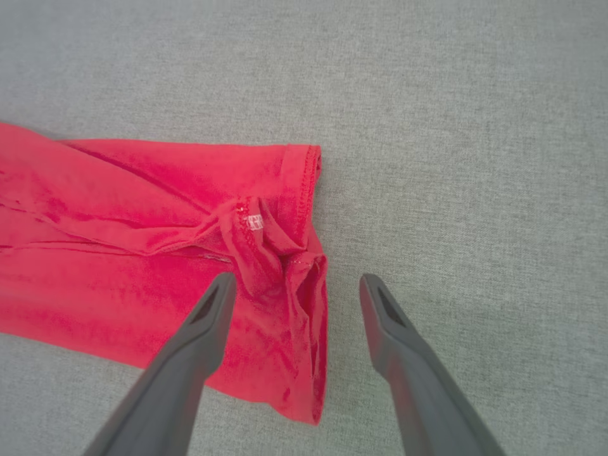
> In this picture, how far from the camera is the hem seen at (303, 190) (cm)? Format: JSON
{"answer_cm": 15.6}
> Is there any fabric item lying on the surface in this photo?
Yes, a piece of fabric is lying on the surface.
> Tell me if pixel (497, 194) is nearer to the camera than 35 centimeters. Format: JSON
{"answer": true}
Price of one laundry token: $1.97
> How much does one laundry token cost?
One laundry token costs $1.97.
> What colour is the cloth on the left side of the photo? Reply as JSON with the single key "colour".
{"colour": "red"}
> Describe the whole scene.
A red, partly folded cloth item lies on a plain grey textured surface, running off the left edge of the view. Two dark gripper fingers reach up from the bottom of the photo, one of them overlapping the cloth.
